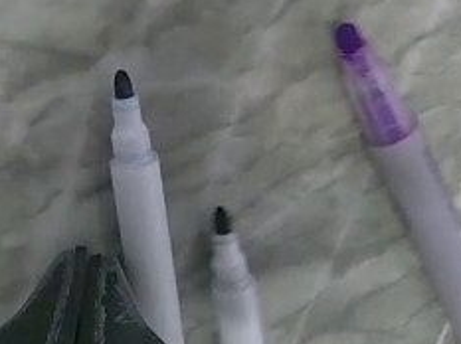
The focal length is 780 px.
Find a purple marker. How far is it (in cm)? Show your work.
Location: (390, 125)
Endpoints: (401, 213), (448, 192)
Span in the image = sqrt((448 - 401)^2 + (213 - 192)^2) = 51 px
Actual span ≈ 1.0 cm
Depth = focal length * actual span / span in the image = 780 * 1.0 / 51 = 15.3 cm
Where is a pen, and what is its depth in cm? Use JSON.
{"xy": [135, 163], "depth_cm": 14.2}
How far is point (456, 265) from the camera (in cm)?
17.0
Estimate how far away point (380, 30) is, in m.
0.151
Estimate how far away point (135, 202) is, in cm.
14.5
